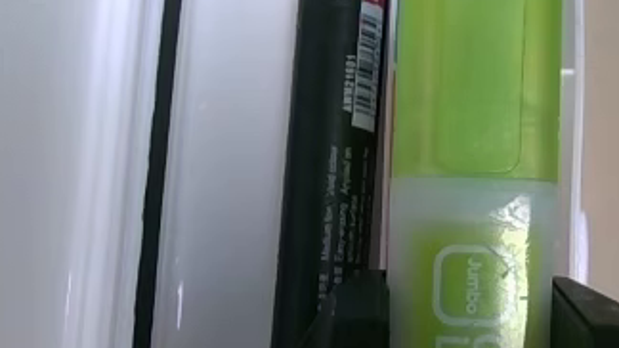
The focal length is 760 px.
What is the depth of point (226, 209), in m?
0.155
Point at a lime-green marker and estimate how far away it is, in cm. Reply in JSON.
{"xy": [472, 157], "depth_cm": 10.6}
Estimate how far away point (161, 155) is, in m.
0.156
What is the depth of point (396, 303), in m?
0.106
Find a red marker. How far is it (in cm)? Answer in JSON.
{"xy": [337, 96], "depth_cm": 14.5}
